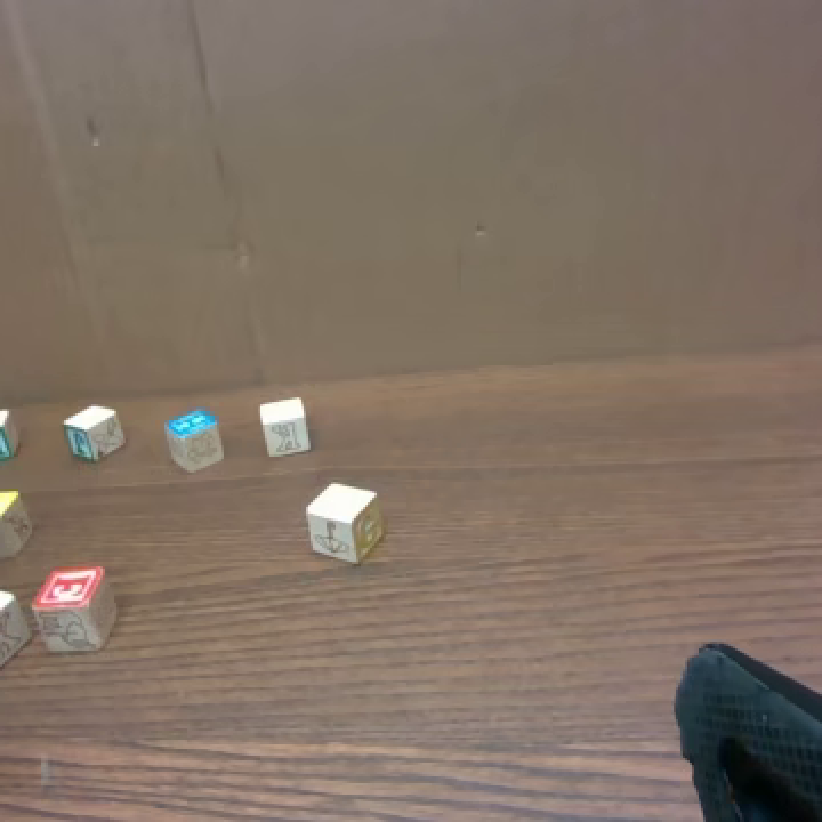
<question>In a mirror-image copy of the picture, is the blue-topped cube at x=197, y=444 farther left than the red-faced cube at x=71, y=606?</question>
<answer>yes</answer>
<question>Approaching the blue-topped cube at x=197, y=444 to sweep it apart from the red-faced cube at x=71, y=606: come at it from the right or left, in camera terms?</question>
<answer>left</answer>
